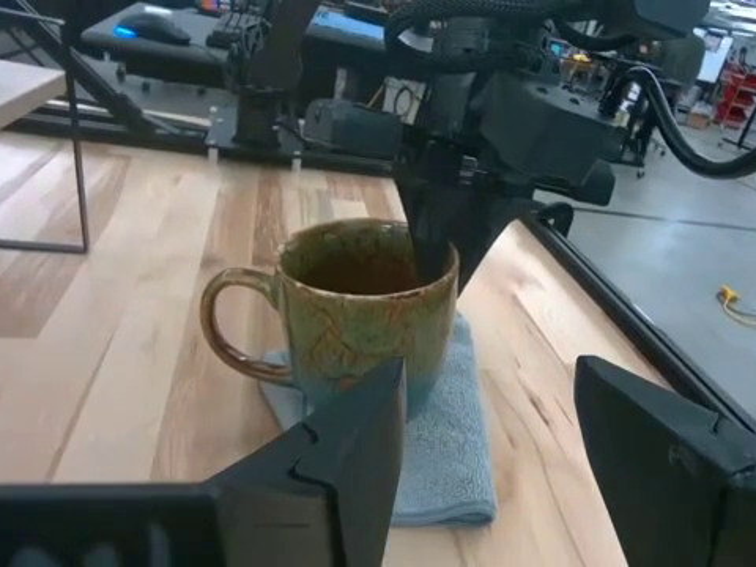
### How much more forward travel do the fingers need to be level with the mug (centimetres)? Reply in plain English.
12.9 cm more.

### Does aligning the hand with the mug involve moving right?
no

